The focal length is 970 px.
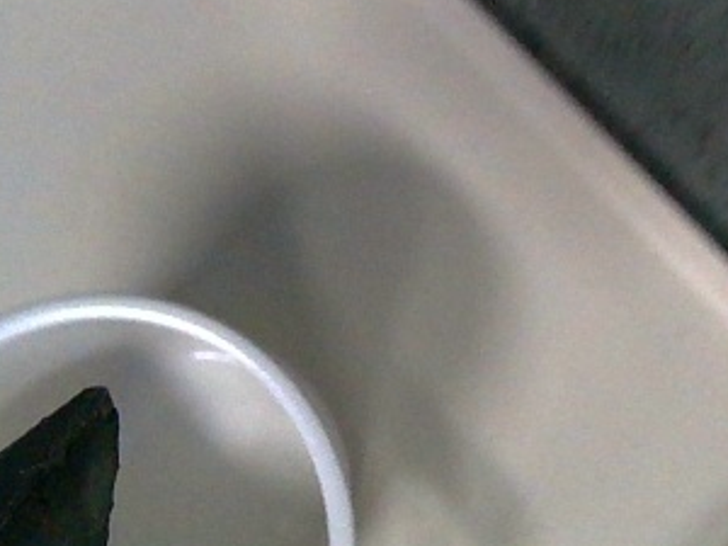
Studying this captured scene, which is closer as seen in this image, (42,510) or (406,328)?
(42,510)

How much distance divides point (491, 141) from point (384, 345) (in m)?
0.069

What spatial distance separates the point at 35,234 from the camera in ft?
0.938

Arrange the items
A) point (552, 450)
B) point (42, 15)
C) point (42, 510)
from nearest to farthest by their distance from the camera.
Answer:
point (42, 510) < point (552, 450) < point (42, 15)

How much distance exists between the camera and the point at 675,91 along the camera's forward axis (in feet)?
0.950

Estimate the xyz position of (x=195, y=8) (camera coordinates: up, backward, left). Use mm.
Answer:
(82, -297, 52)

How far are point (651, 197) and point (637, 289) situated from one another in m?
0.028

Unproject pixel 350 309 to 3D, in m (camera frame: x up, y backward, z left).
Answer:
(-0.010, -0.280, 0.003)

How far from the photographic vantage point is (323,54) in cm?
29.3

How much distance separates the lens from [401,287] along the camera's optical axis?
28.1 cm

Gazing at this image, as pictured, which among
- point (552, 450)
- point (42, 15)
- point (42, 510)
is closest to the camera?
point (42, 510)

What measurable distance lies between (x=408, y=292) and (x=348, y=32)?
0.082 metres

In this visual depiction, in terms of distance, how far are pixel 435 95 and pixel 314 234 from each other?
2.20 inches

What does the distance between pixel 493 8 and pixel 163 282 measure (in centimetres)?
12.9

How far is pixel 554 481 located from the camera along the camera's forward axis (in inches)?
10.68

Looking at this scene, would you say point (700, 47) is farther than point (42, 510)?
Yes

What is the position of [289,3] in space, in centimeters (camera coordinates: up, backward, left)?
(8.3, -29.6, 2.3)

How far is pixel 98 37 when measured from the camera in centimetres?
29.6

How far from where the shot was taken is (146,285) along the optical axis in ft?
0.928

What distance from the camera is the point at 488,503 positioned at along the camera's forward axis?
0.271 meters

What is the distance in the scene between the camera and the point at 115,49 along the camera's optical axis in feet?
0.968

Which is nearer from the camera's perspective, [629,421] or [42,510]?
[42,510]

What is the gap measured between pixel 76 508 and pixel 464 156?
0.689 ft
